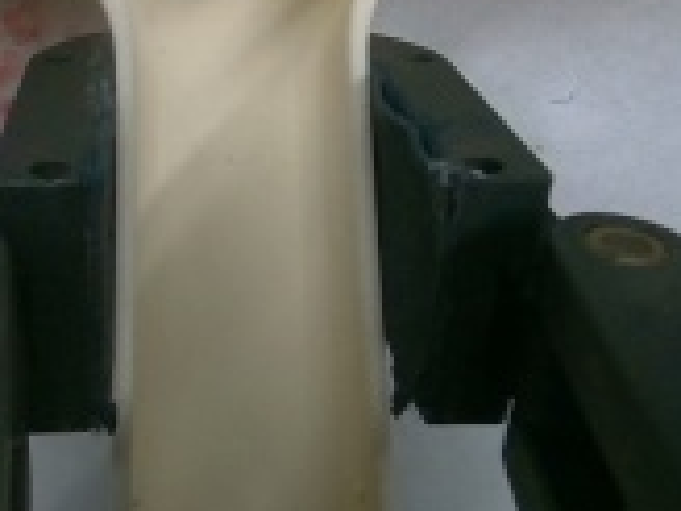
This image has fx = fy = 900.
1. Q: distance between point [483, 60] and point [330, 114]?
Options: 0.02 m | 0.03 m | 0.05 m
0.03 m
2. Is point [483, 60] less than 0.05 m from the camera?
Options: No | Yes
No
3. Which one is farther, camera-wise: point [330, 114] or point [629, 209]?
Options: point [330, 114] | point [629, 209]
point [629, 209]
